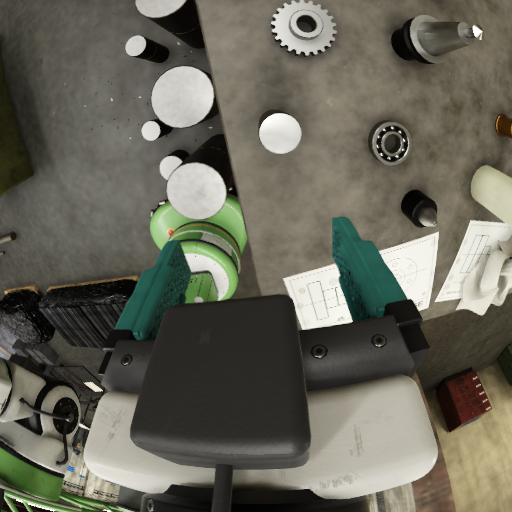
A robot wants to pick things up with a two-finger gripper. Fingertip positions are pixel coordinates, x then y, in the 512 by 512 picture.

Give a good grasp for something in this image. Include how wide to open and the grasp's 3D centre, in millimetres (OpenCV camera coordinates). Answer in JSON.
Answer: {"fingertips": [[409, 232], [440, 196]], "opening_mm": 73, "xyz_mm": [244, -60, 305]}

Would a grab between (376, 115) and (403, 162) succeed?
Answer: Yes

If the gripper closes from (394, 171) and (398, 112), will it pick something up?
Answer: Yes

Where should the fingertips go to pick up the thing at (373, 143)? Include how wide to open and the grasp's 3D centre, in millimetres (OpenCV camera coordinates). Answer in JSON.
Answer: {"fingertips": [[378, 168], [397, 114]], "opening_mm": 82, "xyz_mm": [178, -154, 285]}

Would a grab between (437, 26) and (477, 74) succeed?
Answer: No

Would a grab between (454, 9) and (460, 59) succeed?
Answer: Yes

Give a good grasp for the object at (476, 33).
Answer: [[448, 12], [465, 57]]

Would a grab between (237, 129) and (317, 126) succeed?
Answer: Yes

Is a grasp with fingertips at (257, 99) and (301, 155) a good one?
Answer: Yes

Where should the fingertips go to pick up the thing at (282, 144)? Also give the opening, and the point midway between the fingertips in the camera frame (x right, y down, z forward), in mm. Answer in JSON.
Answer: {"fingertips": [[252, 144], [302, 114]], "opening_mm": 61, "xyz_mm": [22, -129, 236]}

